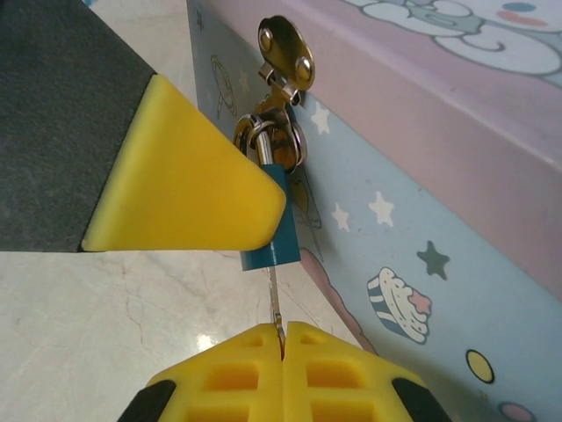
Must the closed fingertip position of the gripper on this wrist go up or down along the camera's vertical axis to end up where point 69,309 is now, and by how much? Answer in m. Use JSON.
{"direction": "down", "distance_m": 0.032}

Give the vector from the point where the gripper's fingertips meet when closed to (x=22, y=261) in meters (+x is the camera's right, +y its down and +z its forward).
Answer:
(-0.210, 0.005, 0.187)

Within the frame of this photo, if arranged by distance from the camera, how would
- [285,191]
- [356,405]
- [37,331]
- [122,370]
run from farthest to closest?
[37,331] → [122,370] → [285,191] → [356,405]

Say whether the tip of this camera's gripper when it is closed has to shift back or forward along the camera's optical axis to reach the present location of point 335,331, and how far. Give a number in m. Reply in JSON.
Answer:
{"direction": "forward", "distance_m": 0.070}

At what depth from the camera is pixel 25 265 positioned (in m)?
0.276

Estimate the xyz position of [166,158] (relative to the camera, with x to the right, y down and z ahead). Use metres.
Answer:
(-0.020, -0.010, 0.063)

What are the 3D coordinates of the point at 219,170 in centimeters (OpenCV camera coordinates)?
(-1.2, -0.8, 7.0)

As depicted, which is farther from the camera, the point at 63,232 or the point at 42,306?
the point at 42,306

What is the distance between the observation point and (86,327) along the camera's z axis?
22.4 centimetres

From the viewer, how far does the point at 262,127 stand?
92mm

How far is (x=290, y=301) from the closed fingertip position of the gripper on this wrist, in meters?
0.086

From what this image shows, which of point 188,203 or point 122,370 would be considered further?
point 122,370

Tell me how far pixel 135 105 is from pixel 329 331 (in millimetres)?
137

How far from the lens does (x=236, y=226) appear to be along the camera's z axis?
0.075m

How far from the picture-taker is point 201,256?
212 millimetres

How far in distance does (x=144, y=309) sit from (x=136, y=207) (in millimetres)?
171

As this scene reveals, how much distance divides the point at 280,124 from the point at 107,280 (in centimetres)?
19.6

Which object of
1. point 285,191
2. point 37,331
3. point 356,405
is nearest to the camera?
point 356,405

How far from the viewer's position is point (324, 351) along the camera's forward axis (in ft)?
0.245

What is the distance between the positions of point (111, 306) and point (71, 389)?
5.2 cm

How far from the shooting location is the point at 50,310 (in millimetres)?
243

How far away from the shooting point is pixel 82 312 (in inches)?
9.08

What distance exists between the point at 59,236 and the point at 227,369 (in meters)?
0.042

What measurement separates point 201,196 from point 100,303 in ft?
0.655

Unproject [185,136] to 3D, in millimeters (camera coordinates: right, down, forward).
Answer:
(-17, -14, 65)

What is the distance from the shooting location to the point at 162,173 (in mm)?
63

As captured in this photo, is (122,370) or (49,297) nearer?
(122,370)
